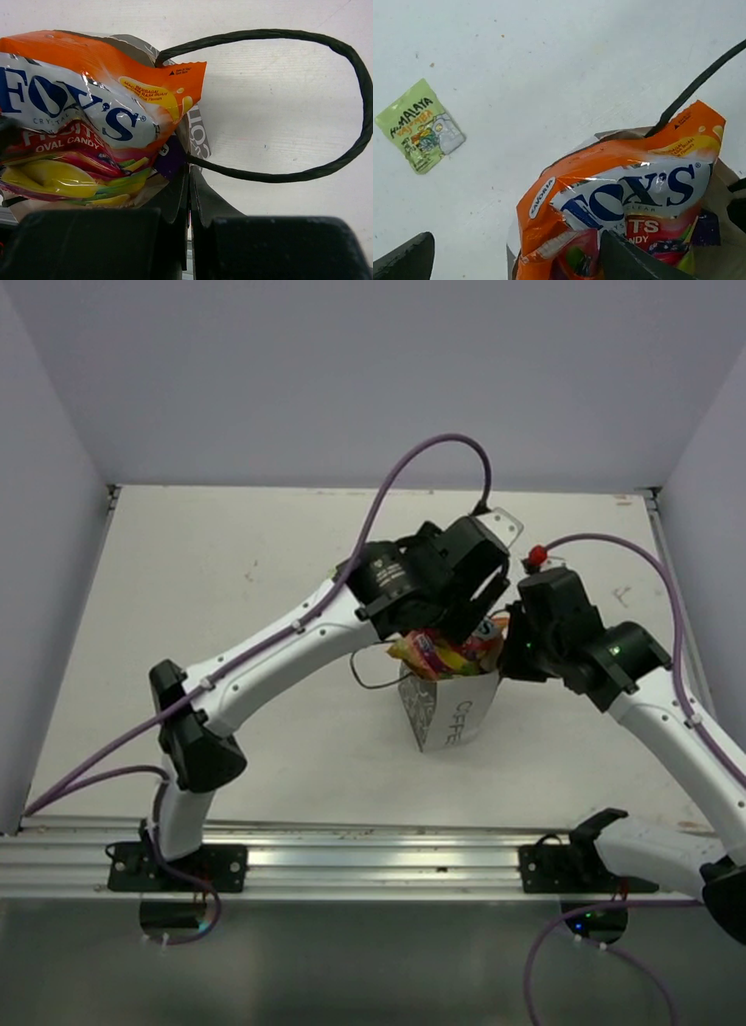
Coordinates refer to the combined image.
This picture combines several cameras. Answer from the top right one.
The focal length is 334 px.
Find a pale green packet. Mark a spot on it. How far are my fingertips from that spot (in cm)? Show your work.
Where the fingertips would meet: at (518, 235), depth ≈ 14.8 cm
Pale green packet: at (422, 125), depth ≈ 43.6 cm
Forward = object depth - fingertip depth = 43.6 - 14.8 = 28.8 cm
Right of the fingertips ≈ -14.3 cm
Down from the fingertips ≈ -9.6 cm
Straight-line distance = √(forward² + right² + down²) = √(28.8² + (-14.3)² + (-9.6)²) = 33.6 cm
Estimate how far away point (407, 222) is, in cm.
45.4
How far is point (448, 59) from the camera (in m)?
0.432
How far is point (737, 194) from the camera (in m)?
0.181
